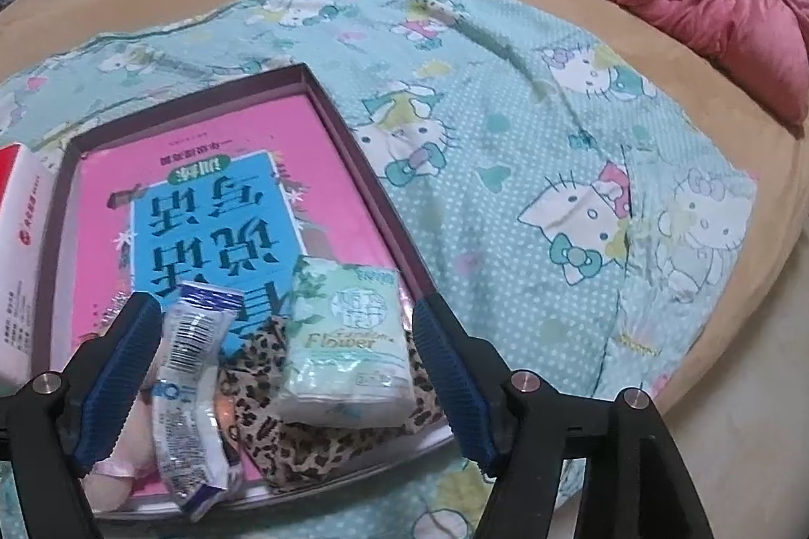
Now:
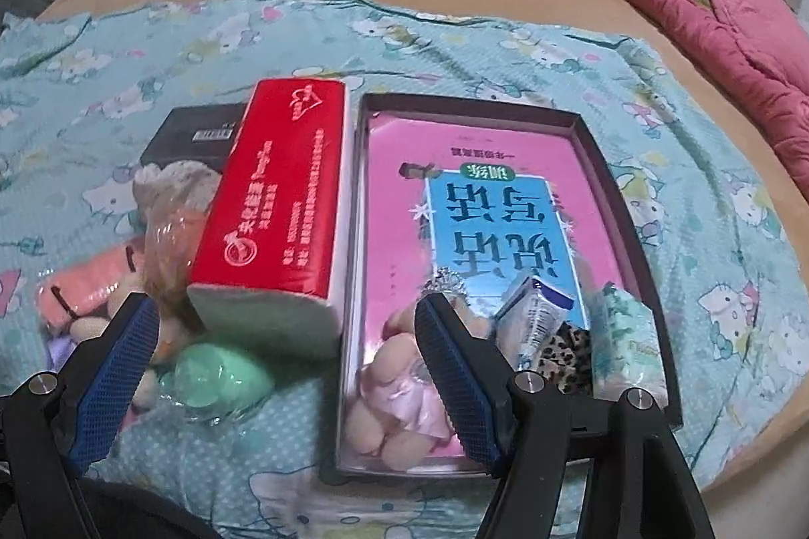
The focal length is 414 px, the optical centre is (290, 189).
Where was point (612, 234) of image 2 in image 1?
[358, 183]
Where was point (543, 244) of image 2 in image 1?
[258, 228]
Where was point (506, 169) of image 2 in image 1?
[219, 159]
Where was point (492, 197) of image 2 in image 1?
[199, 196]
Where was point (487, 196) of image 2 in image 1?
[194, 197]
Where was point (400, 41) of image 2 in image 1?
[141, 64]
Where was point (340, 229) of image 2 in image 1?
out of view
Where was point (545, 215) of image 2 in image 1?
[263, 193]
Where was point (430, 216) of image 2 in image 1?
[132, 241]
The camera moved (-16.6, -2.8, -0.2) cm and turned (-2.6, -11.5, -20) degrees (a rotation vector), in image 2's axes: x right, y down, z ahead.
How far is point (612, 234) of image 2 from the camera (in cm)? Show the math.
Same point in image 1: (358, 183)
Lens distortion: too large to triangulate
Depth: about 26.5 cm
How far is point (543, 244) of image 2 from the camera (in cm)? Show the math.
Same point in image 1: (258, 228)
Lens distortion: too large to triangulate
Depth: about 27.1 cm
